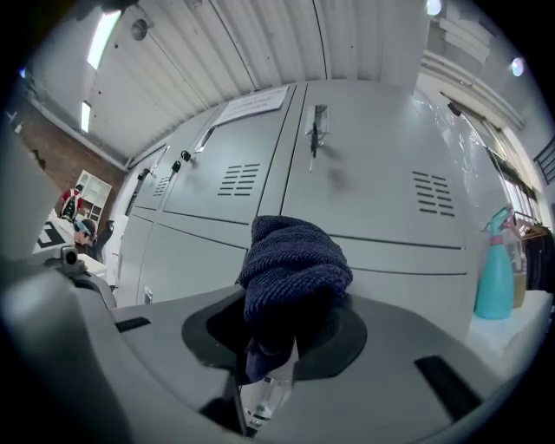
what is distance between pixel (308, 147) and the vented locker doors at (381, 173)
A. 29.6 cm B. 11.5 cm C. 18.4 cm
B. 11.5 cm
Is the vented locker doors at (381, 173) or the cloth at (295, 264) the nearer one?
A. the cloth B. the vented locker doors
A. the cloth
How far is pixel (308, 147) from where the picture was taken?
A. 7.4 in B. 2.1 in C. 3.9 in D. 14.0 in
A. 7.4 in
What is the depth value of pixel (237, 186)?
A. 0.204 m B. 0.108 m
A. 0.204 m
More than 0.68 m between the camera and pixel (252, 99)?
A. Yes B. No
B. No
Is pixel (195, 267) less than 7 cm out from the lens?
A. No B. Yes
A. No
